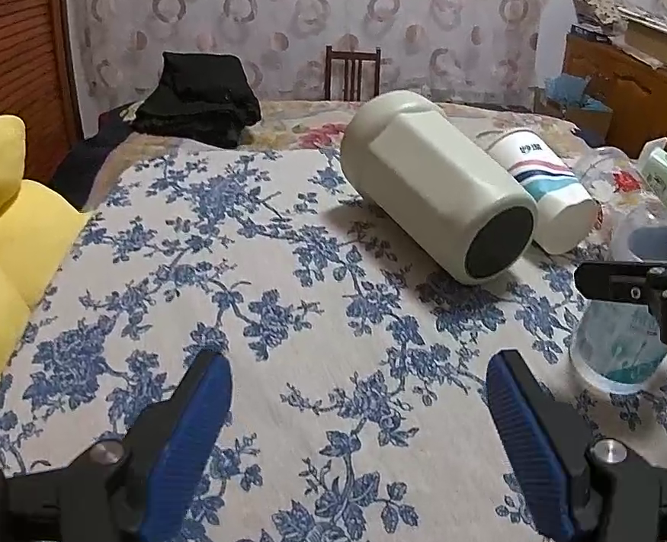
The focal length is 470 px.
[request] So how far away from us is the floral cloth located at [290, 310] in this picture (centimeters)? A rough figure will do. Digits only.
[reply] 26
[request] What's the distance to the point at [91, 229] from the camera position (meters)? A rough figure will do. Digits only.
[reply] 0.32
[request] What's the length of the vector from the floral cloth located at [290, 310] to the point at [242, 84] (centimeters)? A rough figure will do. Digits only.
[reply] 106
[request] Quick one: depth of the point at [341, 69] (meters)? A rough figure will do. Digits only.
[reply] 1.95
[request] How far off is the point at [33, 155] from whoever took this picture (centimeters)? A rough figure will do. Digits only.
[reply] 89
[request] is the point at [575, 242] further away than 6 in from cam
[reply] yep
